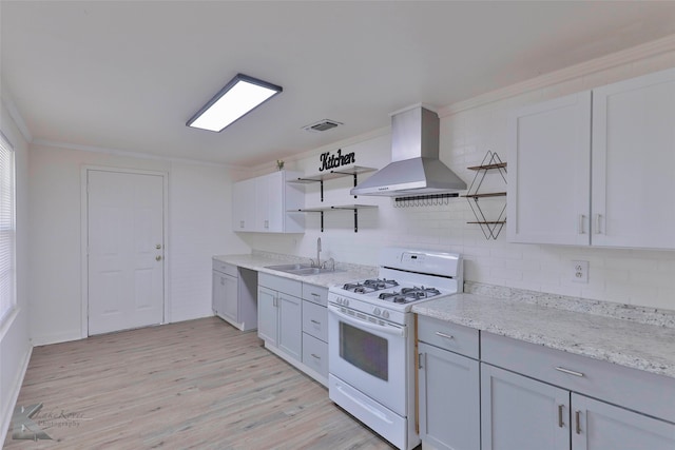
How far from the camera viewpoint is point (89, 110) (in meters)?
2.77

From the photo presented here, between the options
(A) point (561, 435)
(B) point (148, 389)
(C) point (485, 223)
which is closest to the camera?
(A) point (561, 435)

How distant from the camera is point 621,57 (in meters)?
1.84

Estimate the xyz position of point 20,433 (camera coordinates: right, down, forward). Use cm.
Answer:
(-214, 141, 228)

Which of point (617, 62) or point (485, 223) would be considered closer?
point (617, 62)

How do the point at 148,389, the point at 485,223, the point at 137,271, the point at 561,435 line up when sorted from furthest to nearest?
the point at 137,271 → the point at 148,389 → the point at 485,223 → the point at 561,435

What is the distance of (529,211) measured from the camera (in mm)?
1953

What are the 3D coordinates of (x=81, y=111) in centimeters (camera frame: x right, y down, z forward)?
(-212, -95, 280)

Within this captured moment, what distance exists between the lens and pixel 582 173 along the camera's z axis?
1741mm

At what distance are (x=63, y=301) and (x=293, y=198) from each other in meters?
2.98

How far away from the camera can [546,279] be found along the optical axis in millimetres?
2143

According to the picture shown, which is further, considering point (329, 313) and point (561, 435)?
point (329, 313)

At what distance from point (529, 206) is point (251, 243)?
14.5ft

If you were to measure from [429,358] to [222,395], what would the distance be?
1.80 m

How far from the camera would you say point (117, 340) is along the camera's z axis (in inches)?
160

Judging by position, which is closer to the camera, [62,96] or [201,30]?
[201,30]

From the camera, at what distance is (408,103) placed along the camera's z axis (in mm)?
2615

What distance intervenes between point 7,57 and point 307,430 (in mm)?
2907

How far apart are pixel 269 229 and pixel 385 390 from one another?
2.71m

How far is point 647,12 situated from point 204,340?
15.1 ft

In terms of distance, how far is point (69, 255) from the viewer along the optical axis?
4.05 m

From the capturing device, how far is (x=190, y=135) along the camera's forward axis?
11.5 ft

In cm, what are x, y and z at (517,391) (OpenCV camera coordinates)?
(89, 82, 167)
